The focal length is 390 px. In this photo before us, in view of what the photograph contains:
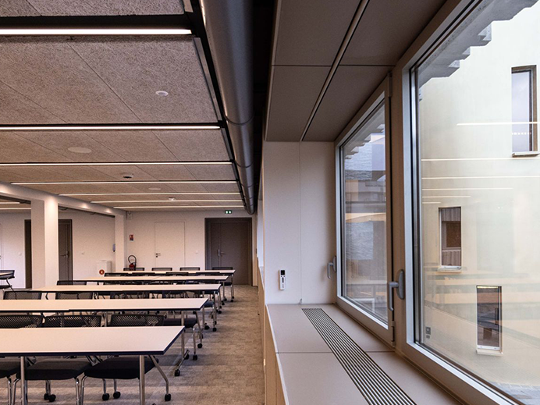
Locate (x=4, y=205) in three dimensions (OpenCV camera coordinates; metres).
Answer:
(-8.35, 0.10, 11.77)

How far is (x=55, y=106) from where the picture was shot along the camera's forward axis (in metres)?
3.24

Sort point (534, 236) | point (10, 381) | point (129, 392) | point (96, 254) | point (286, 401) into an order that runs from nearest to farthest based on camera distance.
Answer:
point (534, 236), point (286, 401), point (10, 381), point (129, 392), point (96, 254)

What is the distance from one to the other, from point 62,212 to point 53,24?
46.7 feet

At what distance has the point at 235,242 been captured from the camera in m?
14.8

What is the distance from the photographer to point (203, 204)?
1223 centimetres

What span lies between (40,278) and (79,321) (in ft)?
18.3

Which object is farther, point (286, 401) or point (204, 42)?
point (204, 42)

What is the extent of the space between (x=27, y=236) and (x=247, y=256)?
8643mm

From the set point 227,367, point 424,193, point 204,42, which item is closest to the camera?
point 424,193

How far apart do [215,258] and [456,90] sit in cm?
1361

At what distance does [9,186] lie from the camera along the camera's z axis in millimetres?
7945

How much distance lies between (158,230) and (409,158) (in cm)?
1366

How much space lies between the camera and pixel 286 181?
3433 mm

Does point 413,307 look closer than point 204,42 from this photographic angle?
Yes

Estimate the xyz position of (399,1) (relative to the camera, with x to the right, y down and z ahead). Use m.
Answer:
(0.46, -0.72, 1.46)

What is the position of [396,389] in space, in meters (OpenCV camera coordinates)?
(0.47, 0.71, 1.45)

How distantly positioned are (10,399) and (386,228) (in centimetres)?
340

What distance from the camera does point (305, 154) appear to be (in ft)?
11.4

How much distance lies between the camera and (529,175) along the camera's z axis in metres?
1.09

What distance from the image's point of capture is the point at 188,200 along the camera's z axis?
36.0ft

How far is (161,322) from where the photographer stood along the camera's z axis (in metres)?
4.21
